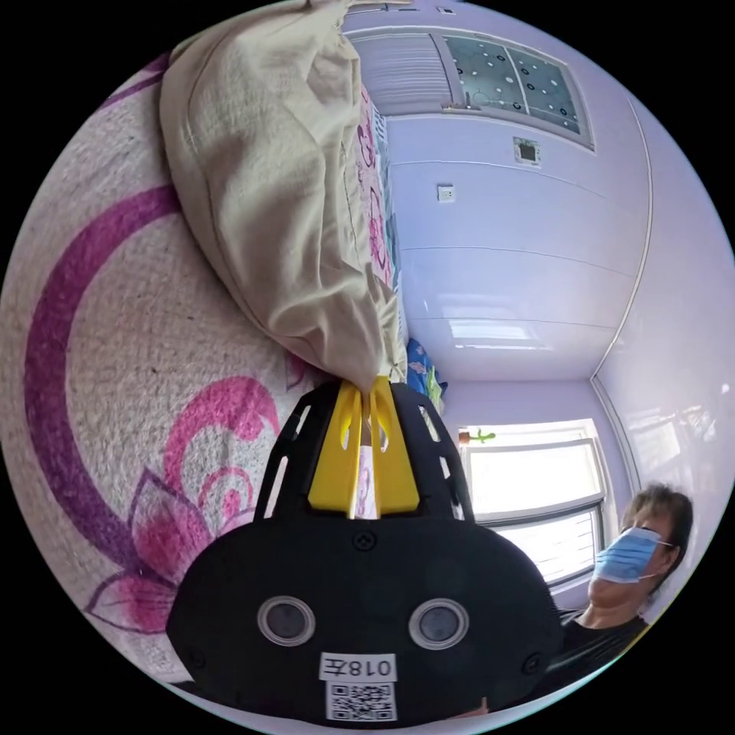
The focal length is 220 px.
<question>how much further back is the surface at (x=240, y=443) compared to the surface at (x=207, y=439)</question>
<answer>Something like 2.3 centimeters.</answer>
<question>how much further back is the surface at (x=437, y=373) compared to the surface at (x=197, y=306)</question>
<answer>Something like 174.5 centimeters.</answer>
<question>how much further back is the surface at (x=227, y=340) compared to the surface at (x=396, y=510)</question>
<answer>Something like 3.6 centimeters.</answer>
